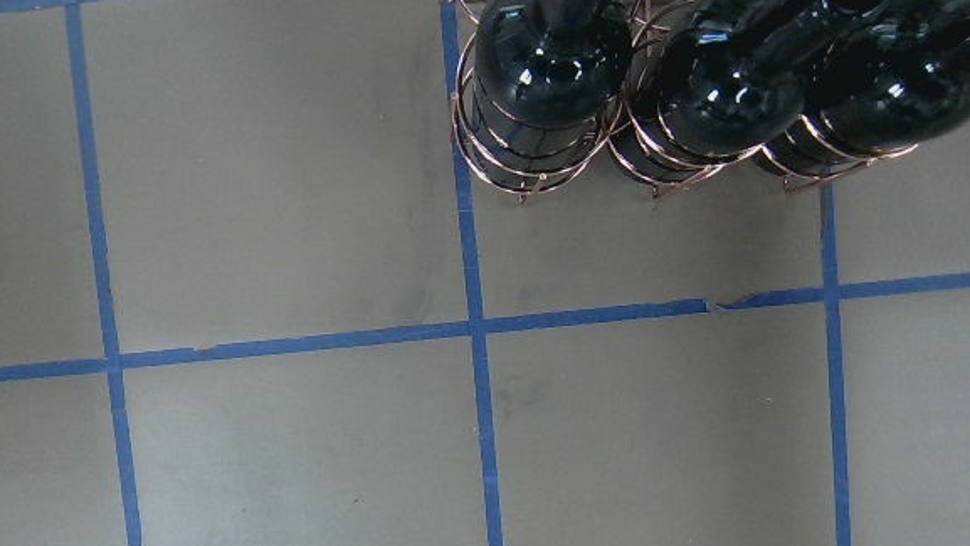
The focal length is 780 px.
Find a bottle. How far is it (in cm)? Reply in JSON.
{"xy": [550, 51], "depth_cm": 32.7}
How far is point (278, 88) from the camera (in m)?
0.51
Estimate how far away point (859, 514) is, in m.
0.53
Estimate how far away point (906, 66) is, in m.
0.34
